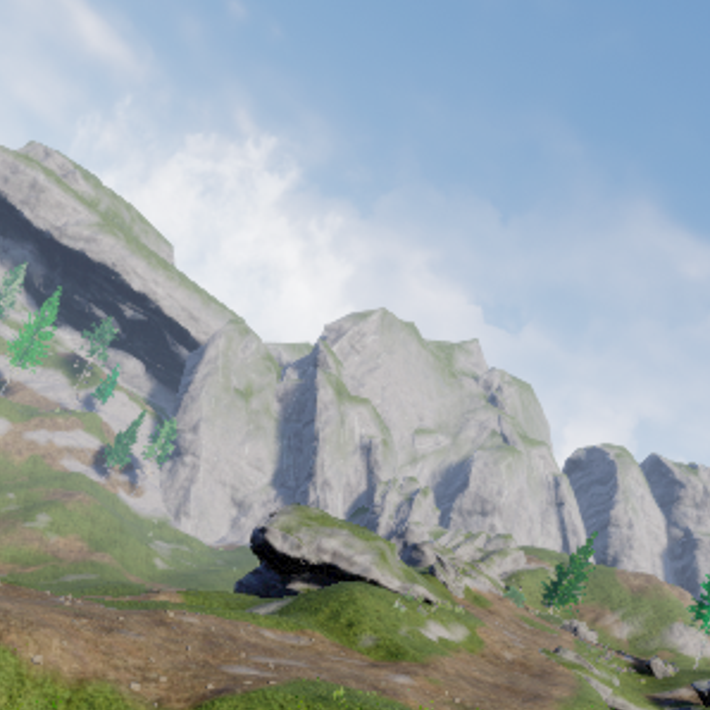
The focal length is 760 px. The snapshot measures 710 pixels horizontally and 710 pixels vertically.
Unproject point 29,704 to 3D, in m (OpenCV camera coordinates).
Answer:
(-8.22, 8.84, 18.01)

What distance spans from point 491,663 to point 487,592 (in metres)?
22.9

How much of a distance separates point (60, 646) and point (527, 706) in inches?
723

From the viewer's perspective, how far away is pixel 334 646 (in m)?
31.9

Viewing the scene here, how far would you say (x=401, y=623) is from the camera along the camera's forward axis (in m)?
36.9

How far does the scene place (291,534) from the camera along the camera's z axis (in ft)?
160

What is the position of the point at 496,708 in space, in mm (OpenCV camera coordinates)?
(5449, 13632, 27226)

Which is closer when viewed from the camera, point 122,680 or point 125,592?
point 122,680

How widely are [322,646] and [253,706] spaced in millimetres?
11735

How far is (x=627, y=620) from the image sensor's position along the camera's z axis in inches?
2918

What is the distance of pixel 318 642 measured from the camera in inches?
1233

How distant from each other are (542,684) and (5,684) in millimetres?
25530

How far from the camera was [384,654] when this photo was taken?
108 feet

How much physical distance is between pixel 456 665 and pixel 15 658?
68.1ft

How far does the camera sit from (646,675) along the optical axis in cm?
5439

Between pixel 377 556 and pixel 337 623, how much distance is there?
13.4 m

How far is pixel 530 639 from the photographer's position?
157 ft

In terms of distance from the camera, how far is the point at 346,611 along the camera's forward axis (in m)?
36.4

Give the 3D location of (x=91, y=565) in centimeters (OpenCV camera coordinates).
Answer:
(-2620, 2131, 7344)
